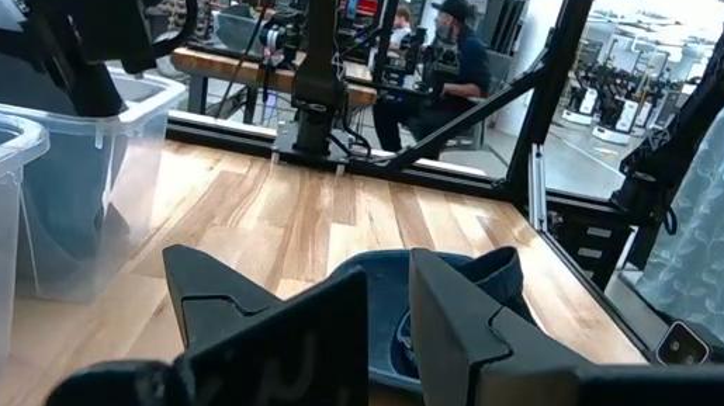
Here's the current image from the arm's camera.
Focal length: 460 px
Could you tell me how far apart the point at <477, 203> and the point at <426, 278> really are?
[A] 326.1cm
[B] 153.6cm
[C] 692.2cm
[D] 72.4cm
D
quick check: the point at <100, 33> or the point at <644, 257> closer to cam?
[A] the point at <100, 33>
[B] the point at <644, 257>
A
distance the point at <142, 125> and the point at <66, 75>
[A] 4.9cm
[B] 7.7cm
B
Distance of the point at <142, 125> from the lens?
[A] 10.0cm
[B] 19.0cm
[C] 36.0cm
C
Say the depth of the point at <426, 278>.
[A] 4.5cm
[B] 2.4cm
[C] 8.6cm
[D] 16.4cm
C
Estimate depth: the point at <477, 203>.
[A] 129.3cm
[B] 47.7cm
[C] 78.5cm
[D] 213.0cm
C
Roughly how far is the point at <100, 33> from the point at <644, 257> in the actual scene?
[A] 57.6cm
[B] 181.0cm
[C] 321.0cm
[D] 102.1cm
C
